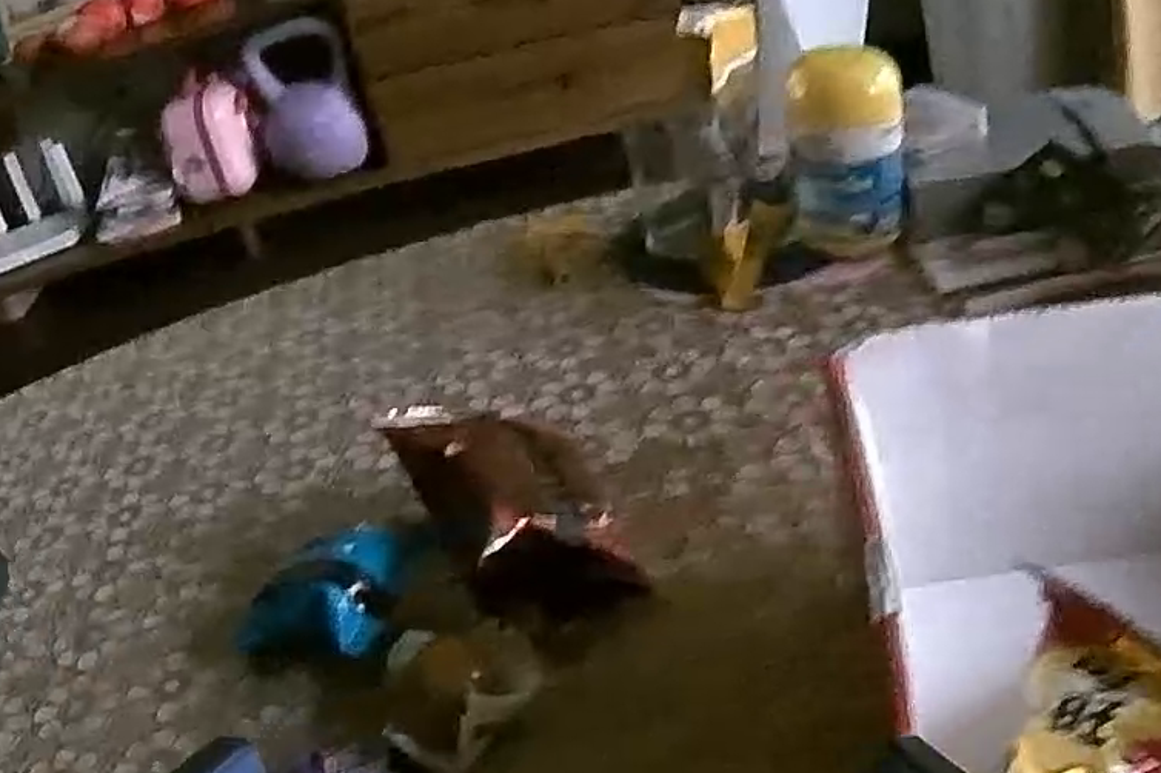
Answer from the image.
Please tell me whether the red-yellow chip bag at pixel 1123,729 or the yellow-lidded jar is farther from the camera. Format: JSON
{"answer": "yellow-lidded jar"}

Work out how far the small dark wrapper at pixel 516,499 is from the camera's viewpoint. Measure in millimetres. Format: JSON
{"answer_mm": 417}

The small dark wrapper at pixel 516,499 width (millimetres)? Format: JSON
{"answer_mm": 66}

